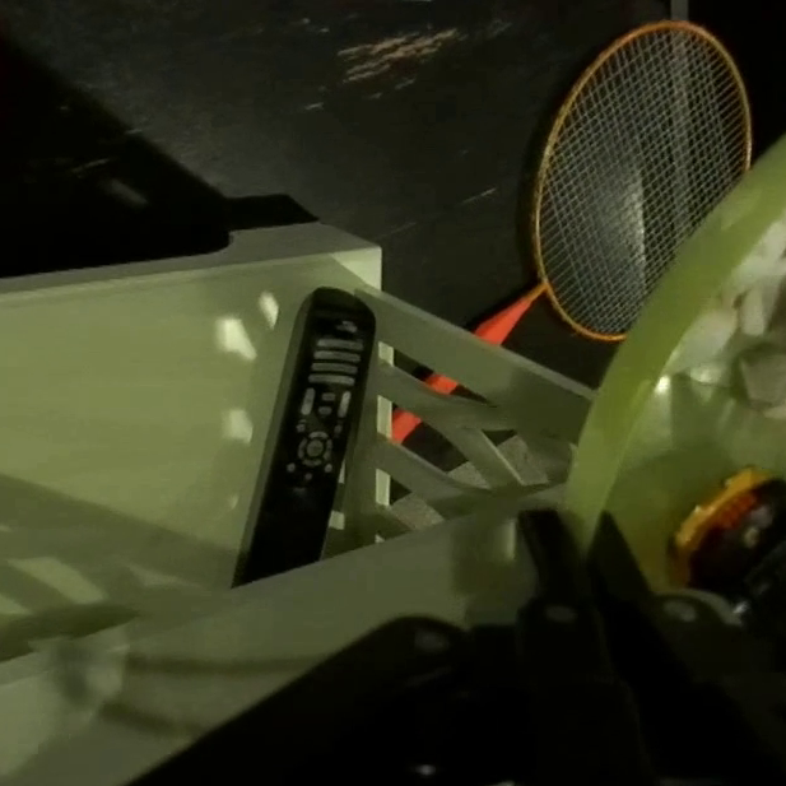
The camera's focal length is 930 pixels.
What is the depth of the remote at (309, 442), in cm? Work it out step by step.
Real span: about 5.3 cm
Opposite edges: (274, 434), (348, 451)
Span in the image = sqrt((348 - 274)^2 + (451 - 434)^2) = 76 px
Distance from the camera = focal length * real span / span in the image = 930 * 5.3 / 76 = 64.9 cm
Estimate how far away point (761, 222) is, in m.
0.148
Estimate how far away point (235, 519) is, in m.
0.671
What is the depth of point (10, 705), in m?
0.284
